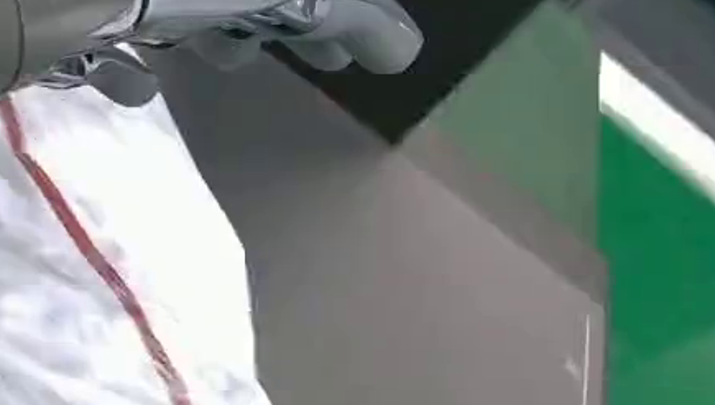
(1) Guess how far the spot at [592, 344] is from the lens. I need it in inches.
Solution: About 15 in from the camera.
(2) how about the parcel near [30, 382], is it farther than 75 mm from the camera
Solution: yes
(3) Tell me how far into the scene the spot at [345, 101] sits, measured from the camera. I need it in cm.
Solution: It's roughly 35 cm from the lens.
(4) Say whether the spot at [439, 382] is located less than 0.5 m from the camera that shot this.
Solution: yes
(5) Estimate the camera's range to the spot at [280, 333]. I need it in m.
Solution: The spot at [280, 333] sits about 0.25 m away.
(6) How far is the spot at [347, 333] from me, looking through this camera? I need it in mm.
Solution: Its depth is about 272 mm.
